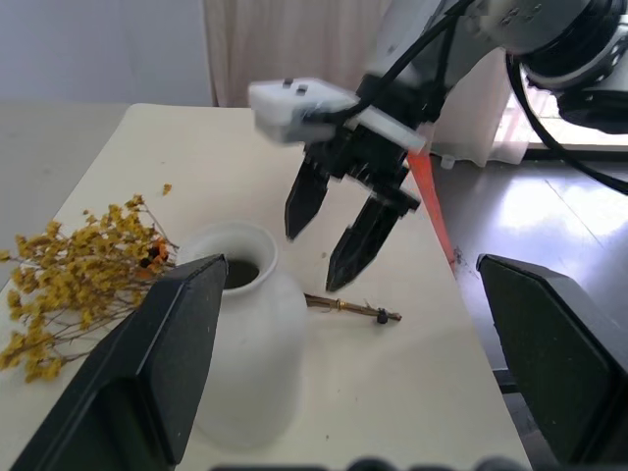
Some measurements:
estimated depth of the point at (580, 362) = 6.6 cm.
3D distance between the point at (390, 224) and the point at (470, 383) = 13.9 cm.
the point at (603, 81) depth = 23.5 cm.
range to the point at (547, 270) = 8.5 cm.
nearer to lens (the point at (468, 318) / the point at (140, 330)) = The point at (140, 330).
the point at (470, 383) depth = 28.2 cm.
